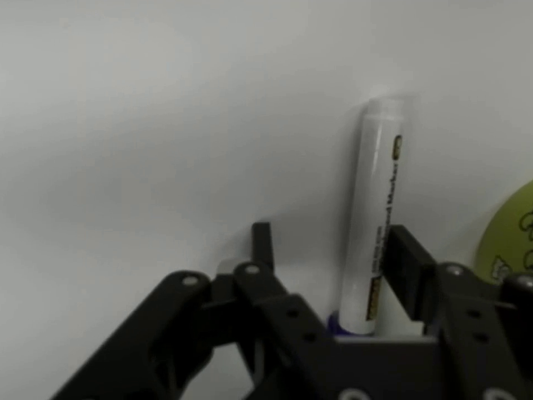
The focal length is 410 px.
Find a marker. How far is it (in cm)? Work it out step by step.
Position in the image: (381, 126)
Edge pixels: (352, 213), (390, 219)
Size in the image = √((390 - 352)² + (219 - 213)²) = 38 px
Actual size ≈ 1.5 cm
Distance from the camera = focal length · actual size / size in the image = 410 · 1.5 / 38 = 16.2 cm
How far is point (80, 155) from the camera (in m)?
0.159
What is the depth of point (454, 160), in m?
0.168
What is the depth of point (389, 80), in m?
0.158
